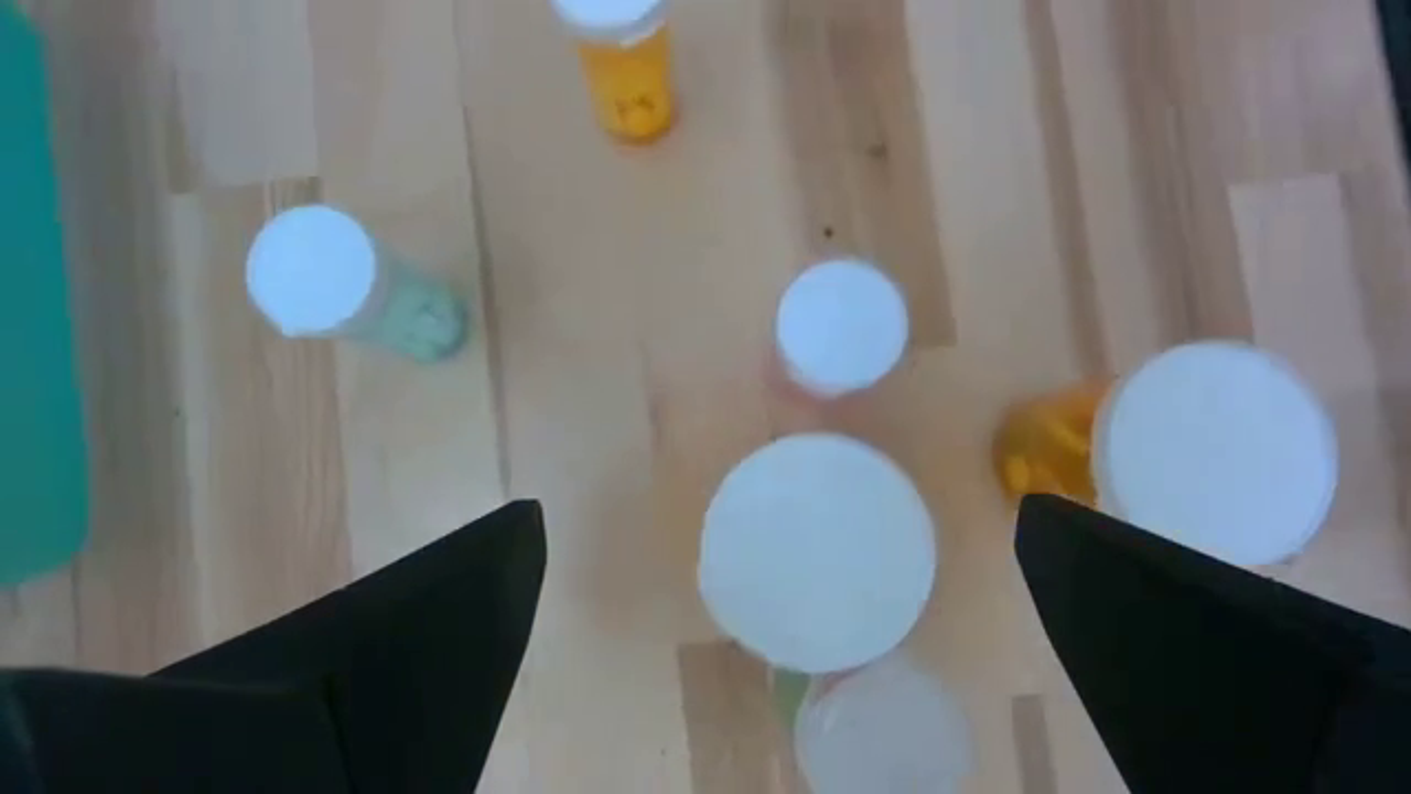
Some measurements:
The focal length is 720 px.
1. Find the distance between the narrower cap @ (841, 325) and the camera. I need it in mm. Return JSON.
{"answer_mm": 142}
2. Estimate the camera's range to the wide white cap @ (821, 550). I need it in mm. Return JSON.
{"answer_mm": 134}
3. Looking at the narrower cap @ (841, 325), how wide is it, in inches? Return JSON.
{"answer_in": 1.0}
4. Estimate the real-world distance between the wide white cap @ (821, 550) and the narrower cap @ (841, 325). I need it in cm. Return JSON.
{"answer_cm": 4.4}
